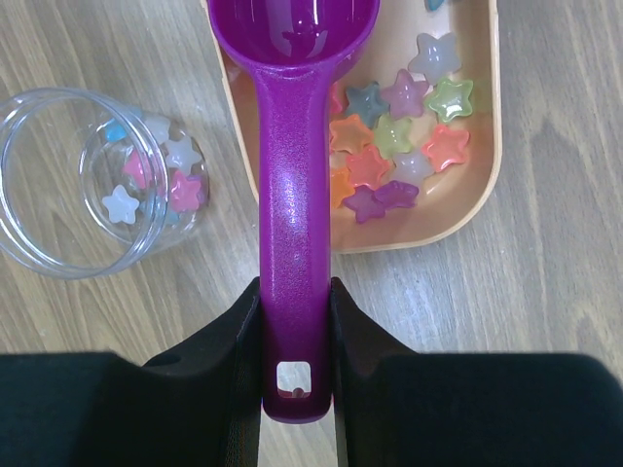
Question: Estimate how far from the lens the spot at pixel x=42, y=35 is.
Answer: 21.1 centimeters.

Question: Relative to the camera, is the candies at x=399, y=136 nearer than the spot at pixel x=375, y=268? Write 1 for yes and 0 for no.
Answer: 1

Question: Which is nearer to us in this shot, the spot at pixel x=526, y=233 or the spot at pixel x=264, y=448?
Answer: The spot at pixel x=526, y=233.

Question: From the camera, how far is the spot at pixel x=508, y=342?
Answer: 21.5 centimeters.

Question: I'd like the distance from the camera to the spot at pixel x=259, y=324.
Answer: 11.2 centimeters.

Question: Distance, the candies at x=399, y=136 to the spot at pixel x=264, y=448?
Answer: 20.9 centimeters.

